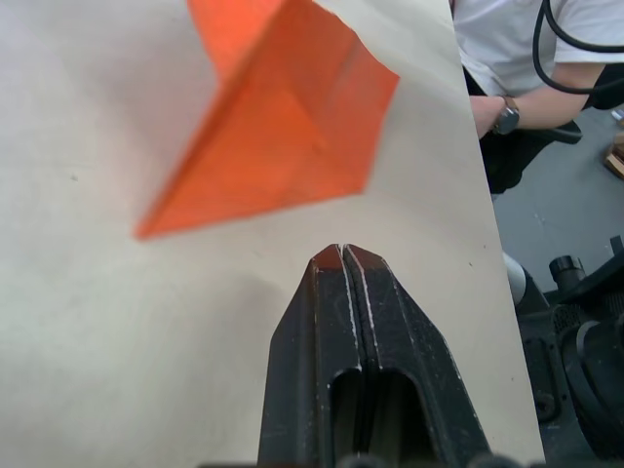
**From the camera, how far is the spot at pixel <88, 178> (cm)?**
11.7 cm.

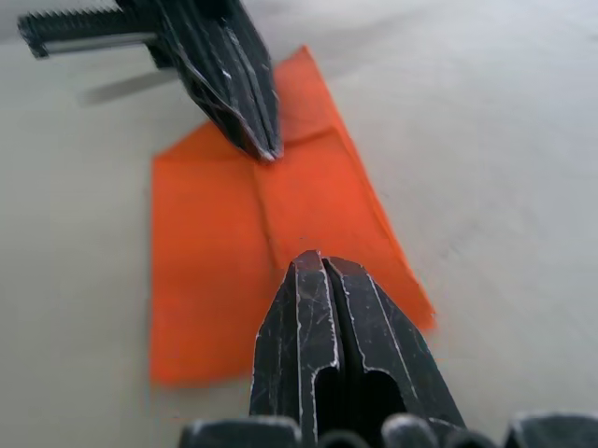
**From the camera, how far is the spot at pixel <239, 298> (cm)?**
10.3 cm.

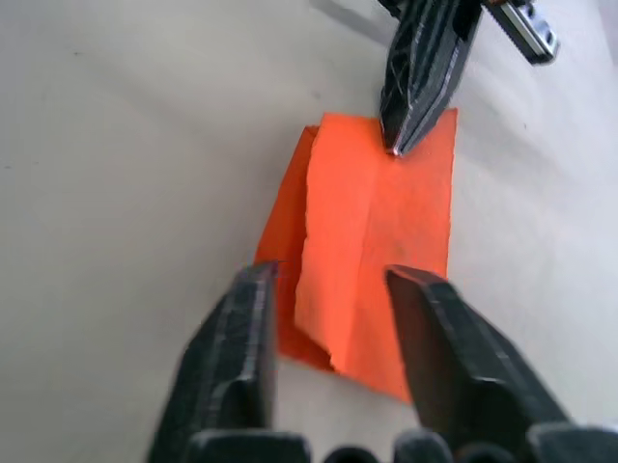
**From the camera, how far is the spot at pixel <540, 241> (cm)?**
21.0 cm.

